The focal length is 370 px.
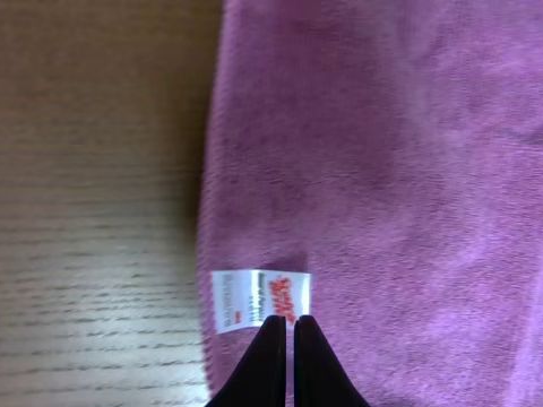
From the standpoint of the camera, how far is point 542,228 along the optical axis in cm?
14.4

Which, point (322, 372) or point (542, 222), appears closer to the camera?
point (322, 372)

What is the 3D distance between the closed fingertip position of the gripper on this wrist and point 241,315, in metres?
0.033

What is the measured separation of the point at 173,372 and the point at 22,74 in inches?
4.47

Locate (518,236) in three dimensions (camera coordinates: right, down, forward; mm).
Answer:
(100, 14, 144)

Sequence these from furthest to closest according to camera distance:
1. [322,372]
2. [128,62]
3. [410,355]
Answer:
[410,355]
[128,62]
[322,372]

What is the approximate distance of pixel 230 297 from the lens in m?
0.123

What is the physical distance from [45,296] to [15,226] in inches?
1.01

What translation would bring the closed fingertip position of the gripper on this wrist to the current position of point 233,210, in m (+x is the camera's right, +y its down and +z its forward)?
(-0.016, -0.031, 0.030)

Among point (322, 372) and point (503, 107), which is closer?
point (322, 372)

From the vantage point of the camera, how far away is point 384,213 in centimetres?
13.4

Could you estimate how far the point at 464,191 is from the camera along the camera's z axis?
139mm

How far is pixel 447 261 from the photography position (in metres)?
0.140

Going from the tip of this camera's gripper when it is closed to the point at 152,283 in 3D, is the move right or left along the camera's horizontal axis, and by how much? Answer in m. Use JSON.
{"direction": "left", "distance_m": 0.046}

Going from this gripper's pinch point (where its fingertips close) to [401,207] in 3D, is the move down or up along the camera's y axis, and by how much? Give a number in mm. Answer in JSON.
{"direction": "up", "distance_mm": 32}

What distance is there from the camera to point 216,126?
123 mm

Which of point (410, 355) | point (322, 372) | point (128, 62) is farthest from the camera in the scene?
point (410, 355)

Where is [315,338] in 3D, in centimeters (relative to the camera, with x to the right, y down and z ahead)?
(0.9, 2.9, 7.7)

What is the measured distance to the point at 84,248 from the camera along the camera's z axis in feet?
0.417

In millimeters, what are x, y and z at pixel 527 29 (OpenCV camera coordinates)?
(97, -66, 133)

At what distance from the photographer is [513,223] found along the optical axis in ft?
0.468

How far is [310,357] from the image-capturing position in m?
0.069

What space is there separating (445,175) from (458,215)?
0.017 metres

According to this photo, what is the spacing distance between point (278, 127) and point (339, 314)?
0.073m

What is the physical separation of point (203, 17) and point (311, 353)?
10.9 centimetres

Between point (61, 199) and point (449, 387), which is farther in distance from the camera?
point (449, 387)

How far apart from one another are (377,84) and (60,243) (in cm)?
12.2
